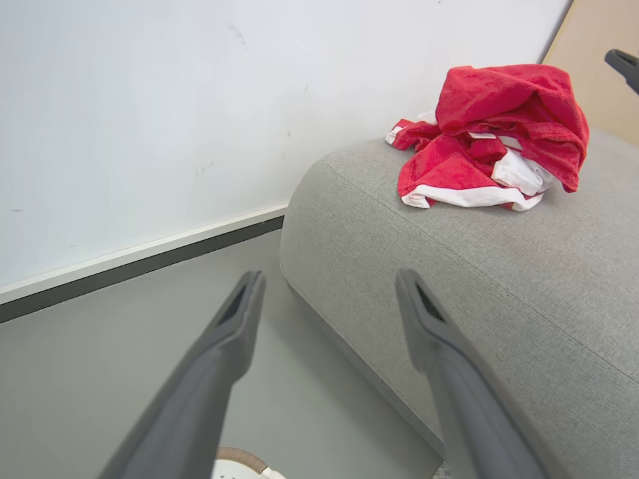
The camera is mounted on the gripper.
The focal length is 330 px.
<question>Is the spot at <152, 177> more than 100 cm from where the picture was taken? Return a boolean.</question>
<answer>False</answer>
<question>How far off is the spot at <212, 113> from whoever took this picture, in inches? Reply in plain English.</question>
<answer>Along the camera's viewing axis, the spot at <212, 113> is 22.9 in out.</answer>
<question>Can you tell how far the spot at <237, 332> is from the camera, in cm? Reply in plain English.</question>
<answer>Relative to the camera, the spot at <237, 332> sits at a depth of 7.9 cm.</answer>
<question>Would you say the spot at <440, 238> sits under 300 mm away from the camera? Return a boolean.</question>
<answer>False</answer>
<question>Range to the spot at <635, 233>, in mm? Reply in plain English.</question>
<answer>From the viewpoint of this photo, the spot at <635, 233> is 402 mm away.</answer>
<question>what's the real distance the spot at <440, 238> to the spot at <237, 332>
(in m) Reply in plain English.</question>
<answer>The direct distance between the spot at <440, 238> and the spot at <237, 332> works out to 0.337 m.</answer>
